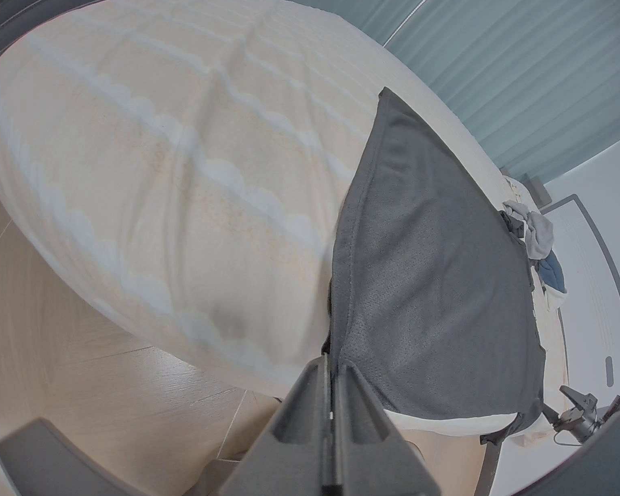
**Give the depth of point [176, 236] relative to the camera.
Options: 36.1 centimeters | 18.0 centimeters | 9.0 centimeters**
9.0 centimeters

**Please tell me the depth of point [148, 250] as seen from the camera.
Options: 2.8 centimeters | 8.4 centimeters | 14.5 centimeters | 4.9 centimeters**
8.4 centimeters

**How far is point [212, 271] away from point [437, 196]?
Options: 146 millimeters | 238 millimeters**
238 millimeters

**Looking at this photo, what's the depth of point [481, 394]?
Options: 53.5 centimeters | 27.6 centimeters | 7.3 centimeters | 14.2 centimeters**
14.2 centimeters

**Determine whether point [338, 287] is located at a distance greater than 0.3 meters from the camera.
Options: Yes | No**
No

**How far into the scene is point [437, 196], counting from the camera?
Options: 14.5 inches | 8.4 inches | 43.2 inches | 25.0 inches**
8.4 inches

